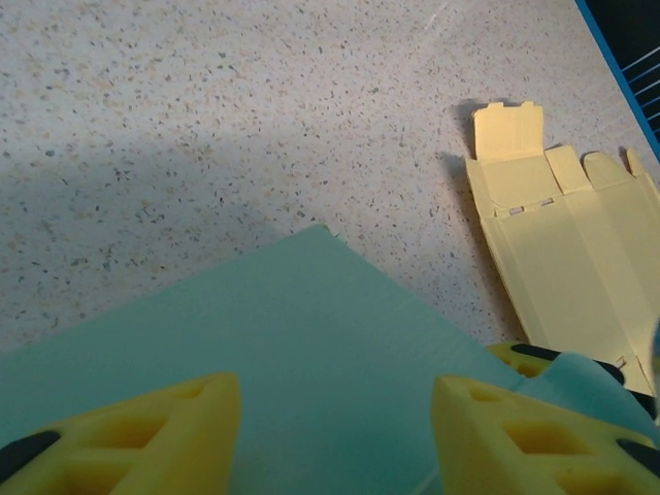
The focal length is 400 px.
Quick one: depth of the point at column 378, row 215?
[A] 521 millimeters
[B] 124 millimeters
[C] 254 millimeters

[C]

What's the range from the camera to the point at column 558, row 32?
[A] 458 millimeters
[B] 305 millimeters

[A]

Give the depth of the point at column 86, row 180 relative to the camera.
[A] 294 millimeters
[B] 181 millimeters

[B]

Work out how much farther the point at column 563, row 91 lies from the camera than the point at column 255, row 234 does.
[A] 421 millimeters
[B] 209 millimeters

[B]

